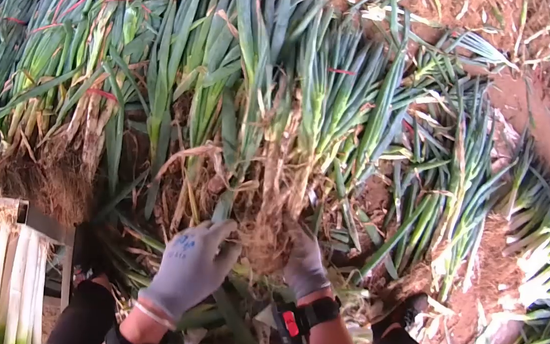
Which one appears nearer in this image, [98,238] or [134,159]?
[98,238]

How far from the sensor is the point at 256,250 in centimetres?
45.3

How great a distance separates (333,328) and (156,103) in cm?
65.7

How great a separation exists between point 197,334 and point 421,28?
58.91 inches

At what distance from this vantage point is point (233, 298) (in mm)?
579

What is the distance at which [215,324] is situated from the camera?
54.1cm

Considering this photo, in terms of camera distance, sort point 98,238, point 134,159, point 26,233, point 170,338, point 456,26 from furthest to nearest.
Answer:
point 456,26 → point 134,159 → point 98,238 → point 26,233 → point 170,338

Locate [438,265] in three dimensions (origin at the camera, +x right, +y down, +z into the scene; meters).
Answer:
(0.530, 0.288, 0.837)

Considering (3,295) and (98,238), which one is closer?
(3,295)

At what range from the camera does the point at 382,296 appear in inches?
30.00

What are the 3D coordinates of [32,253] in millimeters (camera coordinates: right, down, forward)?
(-415, 148, 393)

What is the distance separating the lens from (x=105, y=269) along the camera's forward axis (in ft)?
1.996

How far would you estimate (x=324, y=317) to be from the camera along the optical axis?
399 mm

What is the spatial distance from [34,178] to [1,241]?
294 millimetres

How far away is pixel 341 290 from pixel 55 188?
0.747 meters

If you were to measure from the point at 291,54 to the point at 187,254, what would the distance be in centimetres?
66.7

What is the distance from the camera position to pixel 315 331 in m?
0.400

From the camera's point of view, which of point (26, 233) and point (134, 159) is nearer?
point (26, 233)

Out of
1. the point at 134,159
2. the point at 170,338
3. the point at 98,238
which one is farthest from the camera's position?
the point at 134,159

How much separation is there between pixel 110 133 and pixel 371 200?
0.736m

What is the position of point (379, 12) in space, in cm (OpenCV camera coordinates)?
(49.1, -69.0, 116.4)

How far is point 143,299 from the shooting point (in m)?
0.288

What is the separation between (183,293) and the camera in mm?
293
